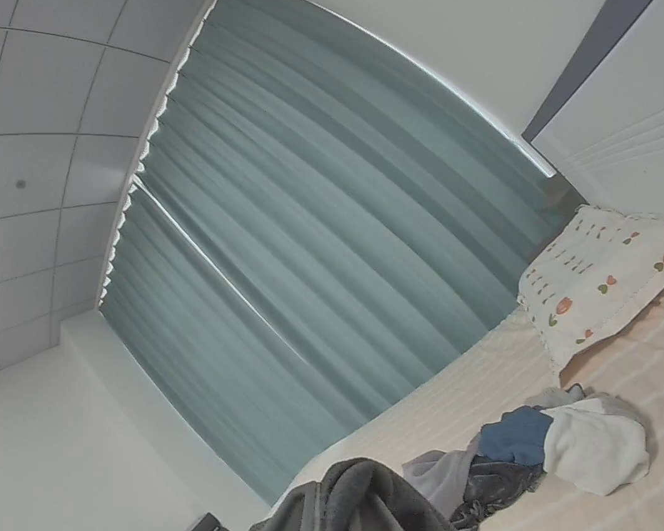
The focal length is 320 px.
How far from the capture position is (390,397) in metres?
1.839

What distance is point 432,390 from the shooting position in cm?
123.5

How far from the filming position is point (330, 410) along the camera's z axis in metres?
2.033

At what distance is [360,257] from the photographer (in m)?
1.765

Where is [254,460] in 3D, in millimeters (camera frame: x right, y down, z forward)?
(-682, 1694, 2461)

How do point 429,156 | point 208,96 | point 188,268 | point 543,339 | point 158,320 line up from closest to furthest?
point 543,339
point 429,156
point 208,96
point 188,268
point 158,320

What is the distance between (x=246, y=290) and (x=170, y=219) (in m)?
0.849

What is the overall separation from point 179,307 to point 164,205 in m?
0.811

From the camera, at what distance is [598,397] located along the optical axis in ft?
1.305

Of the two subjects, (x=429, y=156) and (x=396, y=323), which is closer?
(x=429, y=156)

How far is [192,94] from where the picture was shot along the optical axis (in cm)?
200.7

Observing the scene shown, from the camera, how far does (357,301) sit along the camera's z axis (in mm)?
1817

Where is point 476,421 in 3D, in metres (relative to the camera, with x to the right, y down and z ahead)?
(0.388, 0.400, 0.746)

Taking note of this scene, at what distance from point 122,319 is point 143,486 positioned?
1.647 m

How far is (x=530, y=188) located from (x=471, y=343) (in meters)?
0.825

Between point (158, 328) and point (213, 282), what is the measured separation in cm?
91.5

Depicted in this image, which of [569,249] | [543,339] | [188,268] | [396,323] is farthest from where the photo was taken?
[188,268]

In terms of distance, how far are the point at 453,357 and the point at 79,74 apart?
2697mm

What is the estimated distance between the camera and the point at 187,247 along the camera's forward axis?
227.2cm

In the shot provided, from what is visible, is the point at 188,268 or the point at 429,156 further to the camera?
the point at 188,268

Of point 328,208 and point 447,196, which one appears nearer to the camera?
point 447,196

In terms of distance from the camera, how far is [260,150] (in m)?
1.891

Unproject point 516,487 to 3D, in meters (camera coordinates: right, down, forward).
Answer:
(0.321, 0.363, 0.423)
